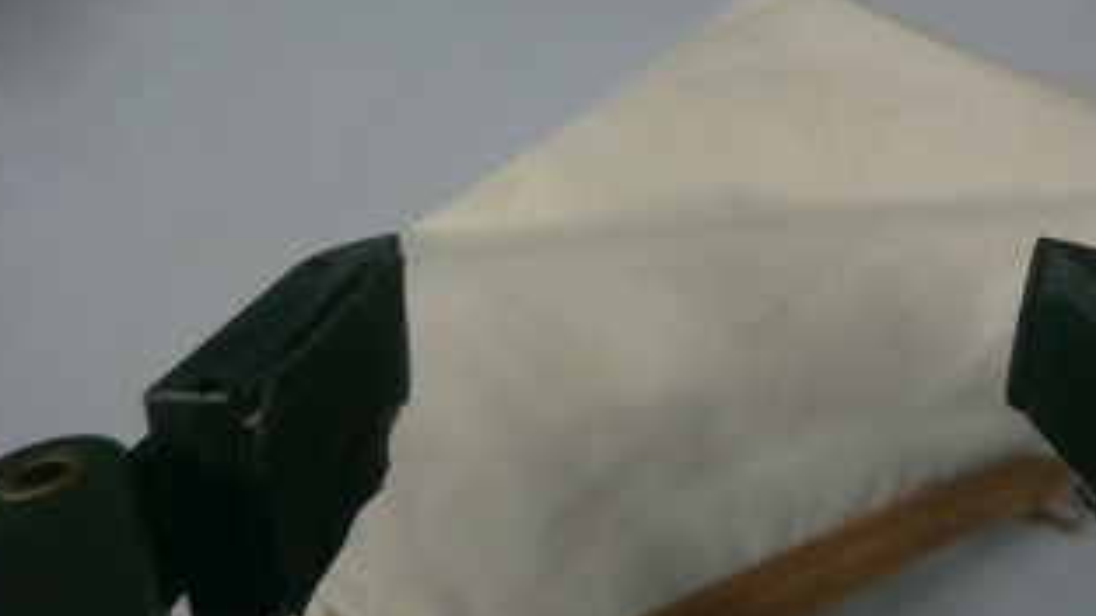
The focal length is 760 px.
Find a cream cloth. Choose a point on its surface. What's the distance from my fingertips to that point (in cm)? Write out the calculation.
Where the fingertips would meet: at (692, 281), depth ≈ 11.2 cm
Cream cloth: at (712, 292), depth ≈ 19.3 cm
Forward = object depth − fingertip depth = 19.3 − 11.2 = 8.1 cm
Right of the fingertips ≈ 1.1 cm
Down from the fingertips ≈ 0.7 cm
Total distance = √(forward² + right² + down²) = √(8.1² + 1.1² + 0.7²) = 8.2 cm
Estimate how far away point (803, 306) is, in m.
0.19
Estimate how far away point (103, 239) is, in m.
0.22
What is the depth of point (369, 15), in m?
0.28
